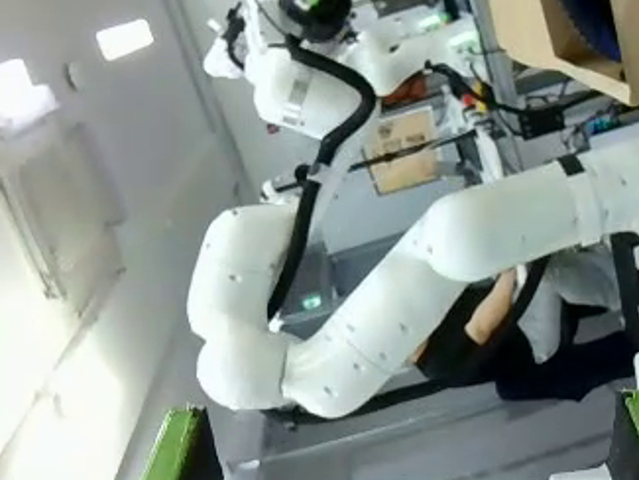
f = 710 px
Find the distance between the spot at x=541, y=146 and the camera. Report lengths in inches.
It's roughly 106.0 in from the lens.
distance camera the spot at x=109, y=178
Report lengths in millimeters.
That's 3654 mm.
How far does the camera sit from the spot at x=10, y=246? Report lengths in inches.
Somewhere near 103.3 in.
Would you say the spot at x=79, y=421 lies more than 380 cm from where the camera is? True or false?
False
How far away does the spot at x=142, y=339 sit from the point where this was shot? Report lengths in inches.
That's 136.8 in.
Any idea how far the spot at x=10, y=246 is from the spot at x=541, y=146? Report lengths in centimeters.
roughly 211.8 cm
